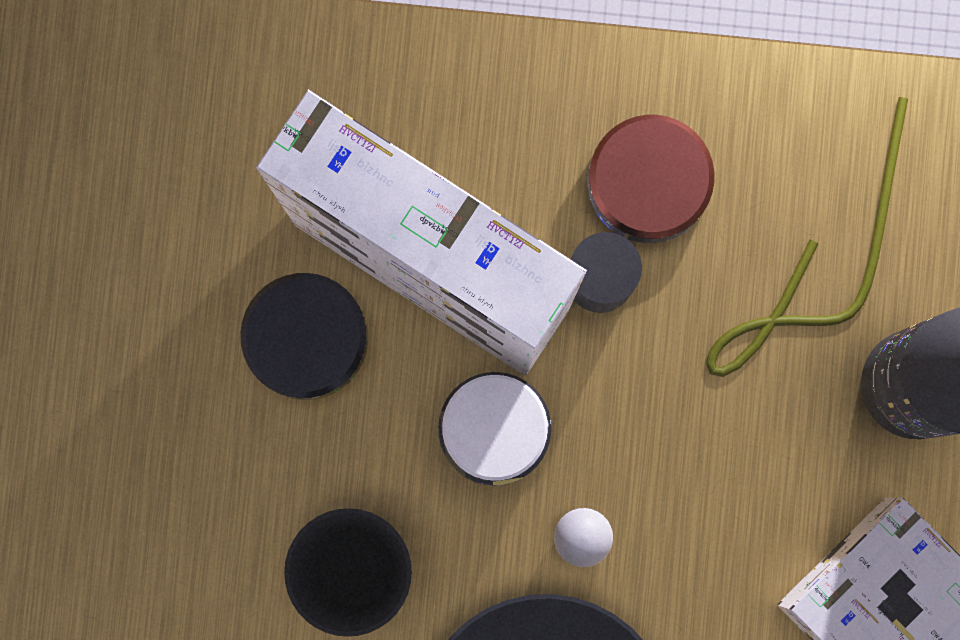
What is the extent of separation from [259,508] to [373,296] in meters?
0.165

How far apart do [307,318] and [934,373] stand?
426 millimetres

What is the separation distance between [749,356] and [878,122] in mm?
187

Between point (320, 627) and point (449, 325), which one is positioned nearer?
point (320, 627)

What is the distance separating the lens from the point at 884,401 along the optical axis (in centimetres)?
149.5

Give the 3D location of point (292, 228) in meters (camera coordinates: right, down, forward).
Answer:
(-0.130, -0.063, 1.578)

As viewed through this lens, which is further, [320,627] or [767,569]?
[767,569]

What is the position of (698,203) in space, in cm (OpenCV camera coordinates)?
(14.8, -7.9, 154.4)

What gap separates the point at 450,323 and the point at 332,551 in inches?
6.95

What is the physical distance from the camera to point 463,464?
1439 millimetres

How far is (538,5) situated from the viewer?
7.568 ft

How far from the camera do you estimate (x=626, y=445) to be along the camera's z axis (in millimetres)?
1566

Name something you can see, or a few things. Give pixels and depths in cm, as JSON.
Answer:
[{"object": "ball", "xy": [583, 537], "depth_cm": 152.2}, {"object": "cylinder", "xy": [606, 271], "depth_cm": 150.2}]

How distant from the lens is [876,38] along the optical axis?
230.4 centimetres

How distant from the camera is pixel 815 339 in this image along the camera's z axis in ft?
5.158

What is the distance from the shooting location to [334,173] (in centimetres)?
130.0

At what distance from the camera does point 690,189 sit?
154.5 centimetres

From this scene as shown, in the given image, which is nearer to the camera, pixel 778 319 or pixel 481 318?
pixel 481 318
